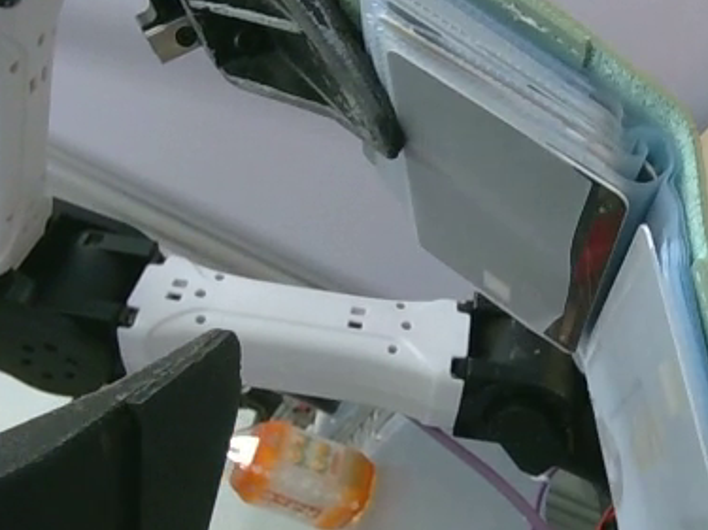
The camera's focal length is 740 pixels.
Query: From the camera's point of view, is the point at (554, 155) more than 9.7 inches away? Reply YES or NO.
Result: NO.
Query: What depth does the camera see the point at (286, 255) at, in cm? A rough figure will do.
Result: Roughly 80 centimeters.
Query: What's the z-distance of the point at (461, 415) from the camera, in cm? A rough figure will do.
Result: Roughly 43 centimeters.
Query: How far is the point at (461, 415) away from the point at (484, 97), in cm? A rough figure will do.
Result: Roughly 32 centimeters.
